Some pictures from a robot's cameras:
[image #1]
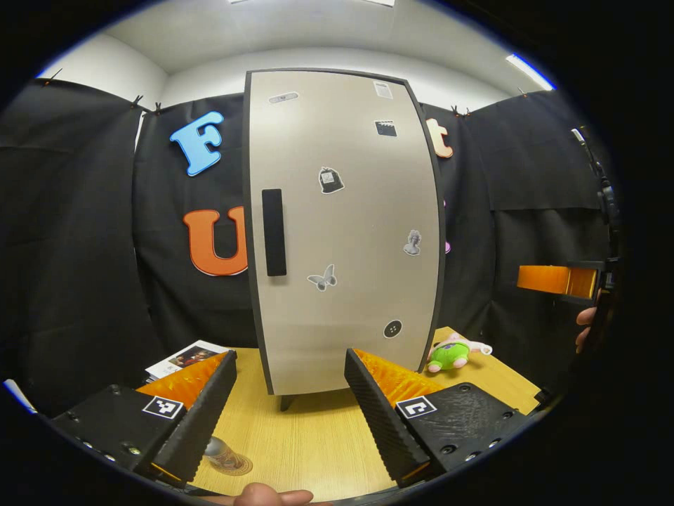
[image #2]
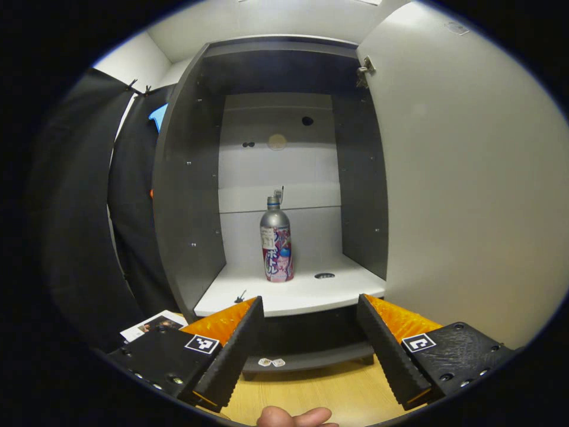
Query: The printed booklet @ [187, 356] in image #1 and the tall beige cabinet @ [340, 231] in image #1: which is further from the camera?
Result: My answer is the printed booklet.
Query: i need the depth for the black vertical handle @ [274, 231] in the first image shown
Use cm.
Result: 35.7 centimeters or so.
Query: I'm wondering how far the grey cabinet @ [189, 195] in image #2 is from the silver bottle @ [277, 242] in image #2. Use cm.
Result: The distance is about 19.8 centimeters.
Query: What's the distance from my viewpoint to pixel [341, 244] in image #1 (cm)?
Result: Around 38.9 centimeters.
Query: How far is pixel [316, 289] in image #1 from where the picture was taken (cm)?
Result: 38.9 centimeters.
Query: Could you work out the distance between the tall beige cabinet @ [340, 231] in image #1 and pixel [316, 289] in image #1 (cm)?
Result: ~12.3 centimeters
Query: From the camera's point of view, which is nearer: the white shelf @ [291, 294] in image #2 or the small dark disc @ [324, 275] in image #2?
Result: Looks like the white shelf.
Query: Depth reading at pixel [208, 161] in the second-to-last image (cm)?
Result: Maybe 76.1 centimeters.
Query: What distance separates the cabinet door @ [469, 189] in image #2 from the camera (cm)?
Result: Looks like 11.6 centimeters.
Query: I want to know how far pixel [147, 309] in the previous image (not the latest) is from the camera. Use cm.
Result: It's about 68.4 centimeters away.
